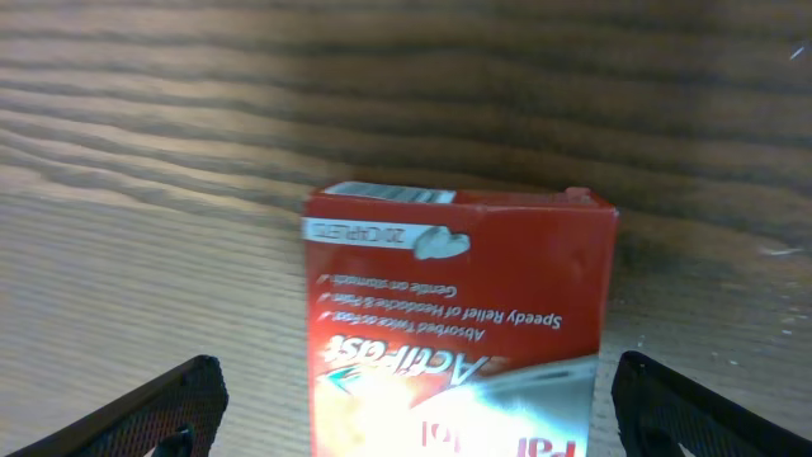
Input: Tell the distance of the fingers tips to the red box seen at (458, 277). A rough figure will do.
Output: 3 cm
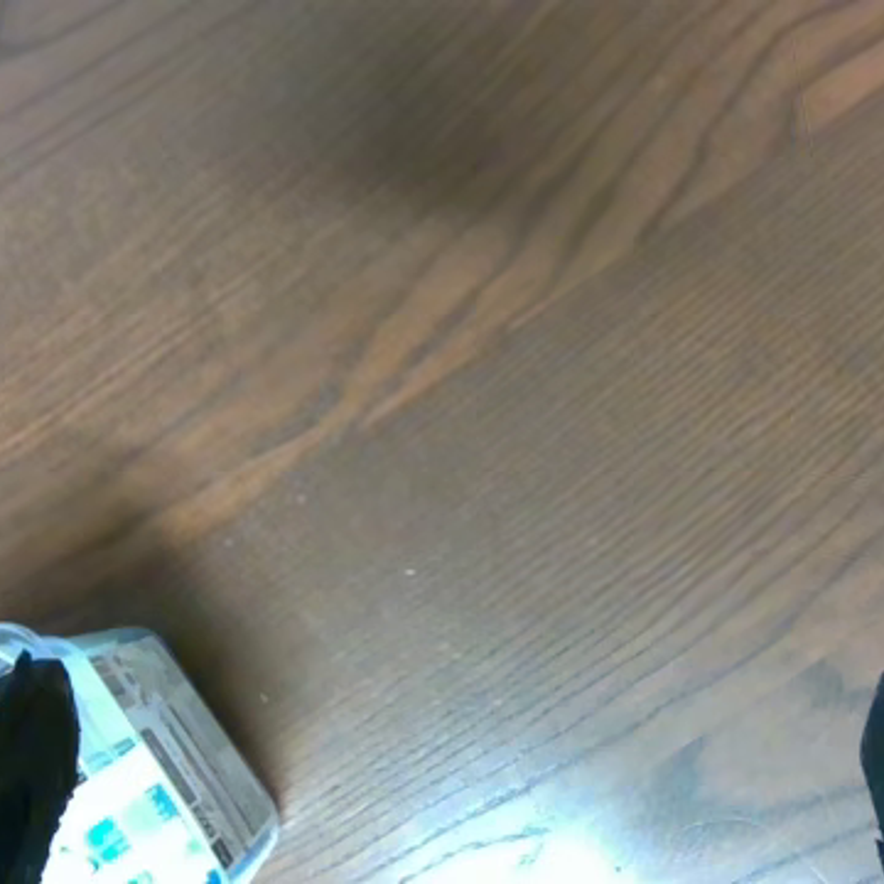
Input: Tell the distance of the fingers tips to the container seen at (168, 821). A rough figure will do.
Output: 23 cm
